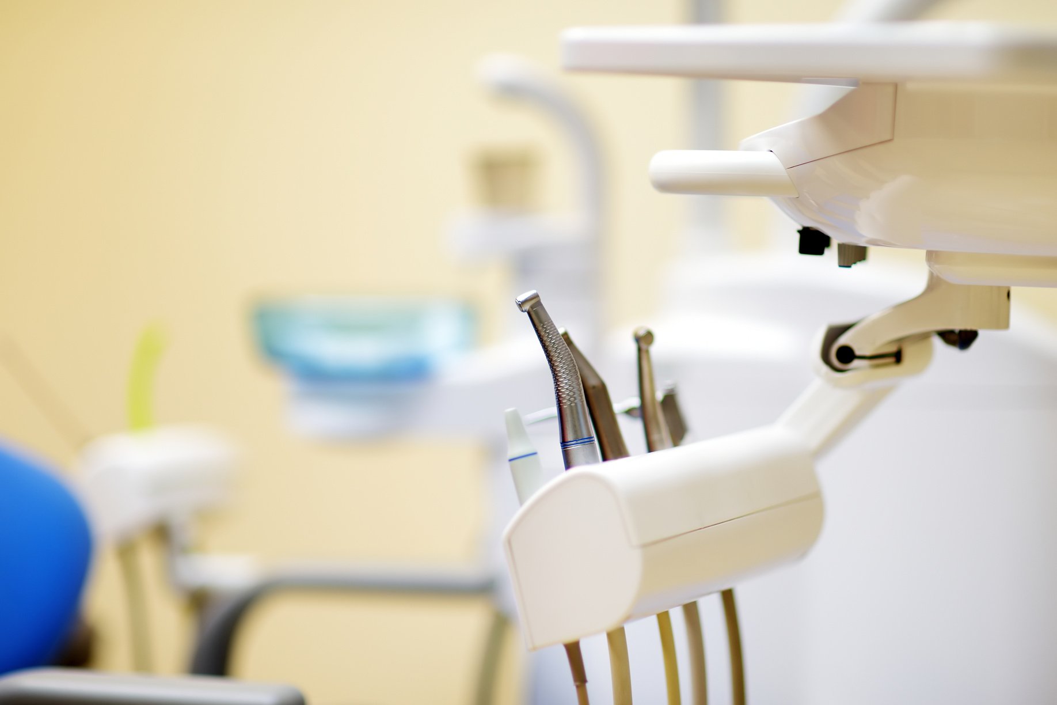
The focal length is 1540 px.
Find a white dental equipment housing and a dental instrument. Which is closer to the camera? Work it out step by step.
White dental equipment housing: at (154, 477), depth ≈ 159.9 cm
Dental instrument: at (562, 387), depth ≈ 84.1 cm
Depths: 84.1 < 159.9
Answer: dental instrument
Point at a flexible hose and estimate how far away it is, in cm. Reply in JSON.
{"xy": [135, 606], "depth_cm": 154.9}
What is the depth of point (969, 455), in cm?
118.8
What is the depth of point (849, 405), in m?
0.914
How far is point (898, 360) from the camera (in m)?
0.902
